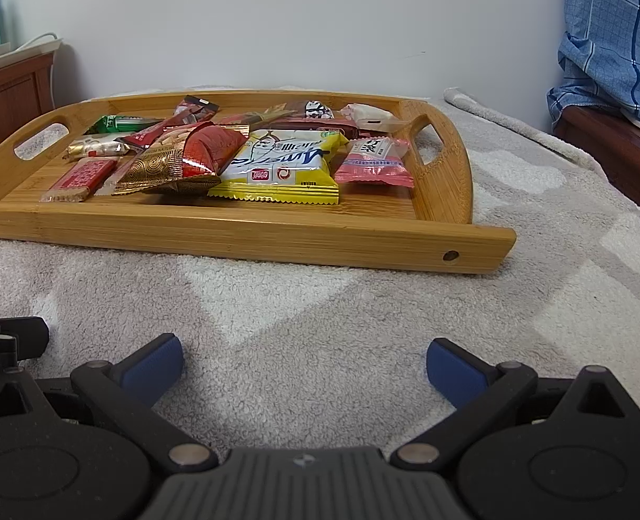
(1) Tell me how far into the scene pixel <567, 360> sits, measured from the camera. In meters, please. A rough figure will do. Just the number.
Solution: 0.15
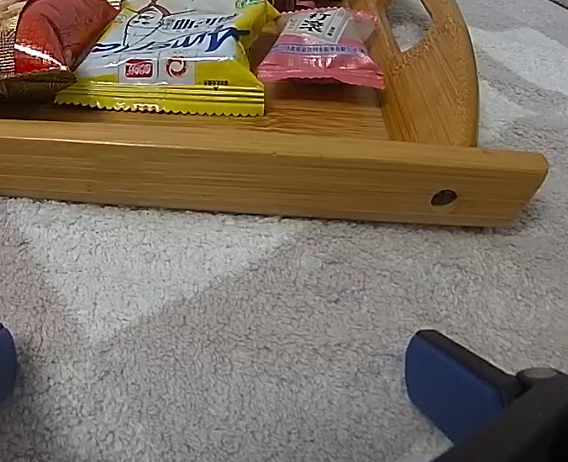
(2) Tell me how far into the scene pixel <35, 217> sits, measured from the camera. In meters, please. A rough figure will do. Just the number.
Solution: 0.19
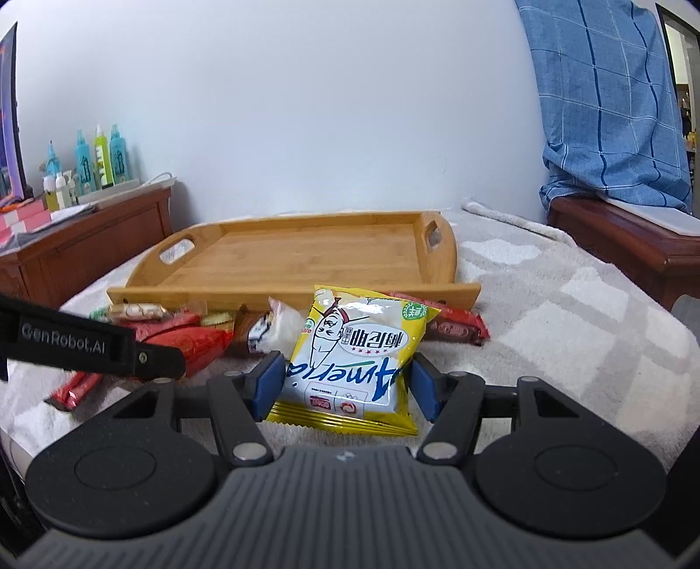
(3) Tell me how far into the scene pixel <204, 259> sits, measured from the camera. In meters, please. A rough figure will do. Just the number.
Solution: 0.41
